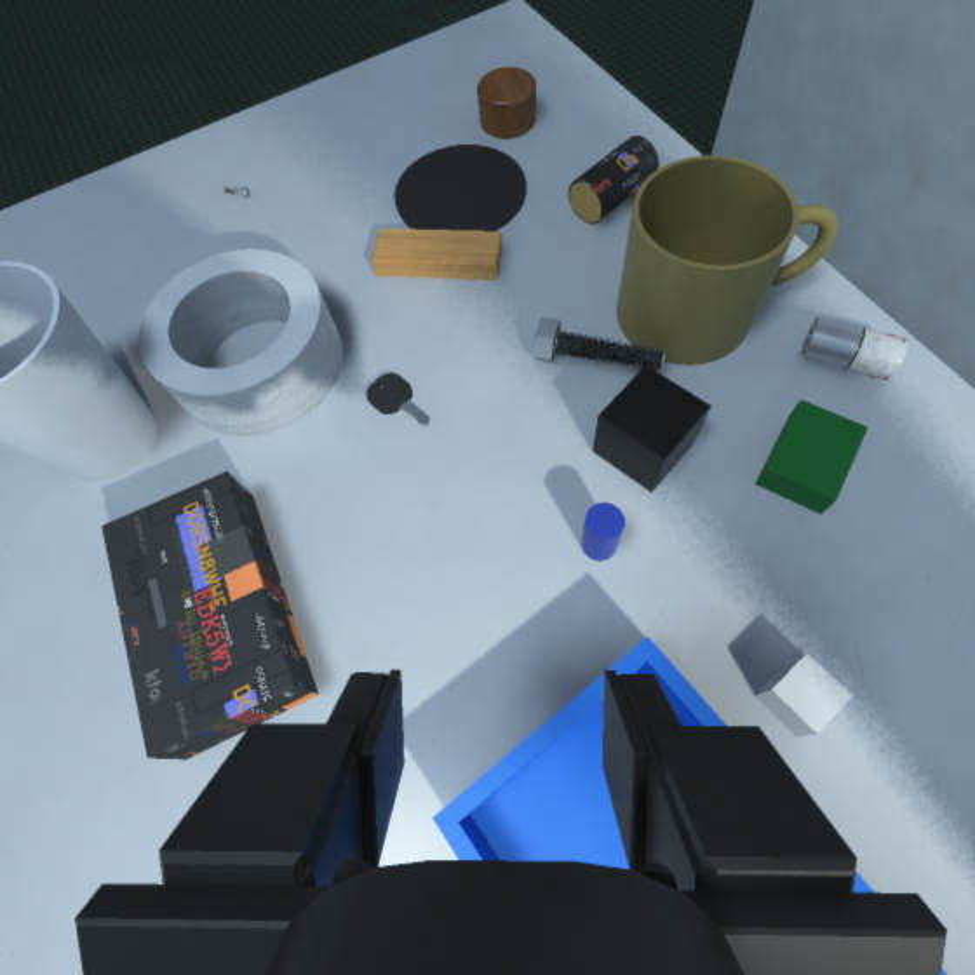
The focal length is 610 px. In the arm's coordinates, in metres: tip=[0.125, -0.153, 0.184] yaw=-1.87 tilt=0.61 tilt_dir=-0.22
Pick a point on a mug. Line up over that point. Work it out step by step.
Mug: at (709, 230)
Where the gripper would land if it went straight down: (521, 744)
Error right in the picture ≈ 0.126 m
Error up in the picture ≈ 0.307 m
Picture right, in the arm's axes = (cos(yaw), sin(yaw)) = (cos(-1.87), sin(-1.87)) = (-0.295, -0.956)
Picture up, in the arm's axes = (-sin(yaw), cos(yaw)) = (0.956, -0.295)
Move = error right * picture right + error up * picture up = 0.126 * (-0.295, -0.956) + 0.307 * (0.956, -0.295) = (0.256, -0.211) m
Target = tip + move = (0.125, -0.153) + (0.256, -0.211) = (0.381, -0.364) m
Length of the move = sqrt(0.256^2 + (-0.211)^2) = 0.332 m
Lined up before moving (within 0.02 m)? 0.332 >= 0.02, so no
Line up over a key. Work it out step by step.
Key: at (394, 397)
Where the gripper would land if it went straight down: (521, 744)
Error right in the picture ≈ -0.079 m
Error up in the picture ≈ 0.207 m
Picture right, in the arm's axes = (cos(yaw), sin(yaw)) = (cos(-1.87), sin(-1.87)) = (-0.295, -0.956)
Picture up, in the arm's axes = (-sin(yaw), cos(yaw)) = (0.956, -0.295)
Move = error right * picture right + error up * picture up = -0.079 * (-0.295, -0.956) + 0.207 * (0.956, -0.295) = (0.221, 0.014) m
Target = tip + move = (0.125, -0.153) + (0.221, 0.014) = (0.346, -0.139) m
Length of the move = sqrt(0.221^2 + 0.014^2) = 0.221 m
Lined up before moving (within 0.02 m)? 0.221 >= 0.02, so no
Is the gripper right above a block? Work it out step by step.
Block: at (812, 457)
Where the gripper would land if it went straight down: (521, 744)
Error right in the picture ≈ 0.161 m
Error up in the picture ≈ 0.147 m
Picture right, in the arm's axes = (cos(yaw), sin(yaw)) = (cos(-1.87), sin(-1.87)) = (-0.295, -0.956)
Picture up, in the arm's axes = (-sin(yaw), cos(yaw)) = (0.956, -0.295)
Move = error right * picture right + error up * picture up = 0.161 * (-0.295, -0.956) + 0.147 * (0.956, -0.295) = (0.093, -0.197) m
Target = tip + move = (0.125, -0.153) + (0.093, -0.197) = (0.218, -0.350) m
Length of the move = sqrt(0.093^2 + (-0.197)^2) = 0.218 m
Lined up (within 0.02 m)? 0.218 >= 0.02, so no
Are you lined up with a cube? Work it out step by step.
Cube: at (803, 697)
Where the gripper would land if it went straight down: (521, 744)
Error right in the picture ≈ 0.128 m
Error up in the picture ≈ 0.022 m
Picture right, in the arm's axes = (cos(yaw), sin(yaw)) = (cos(-1.87), sin(-1.87)) = (-0.295, -0.956)
Picture up, in the arm's axes = (-sin(yaw), cos(yaw)) = (0.956, -0.295)
Move = error right * picture right + error up * picture up = 0.128 * (-0.295, -0.956) + 0.022 * (0.956, -0.295) = (-0.017, -0.129) m
Target = tip + move = (0.125, -0.153) + (-0.017, -0.129) = (0.108, -0.282) m
Length of the move = sqrt((-0.017)^2 + (-0.129)^2) = 0.130 m
Lined up (within 0.02 m)? 0.130 >= 0.02, so no
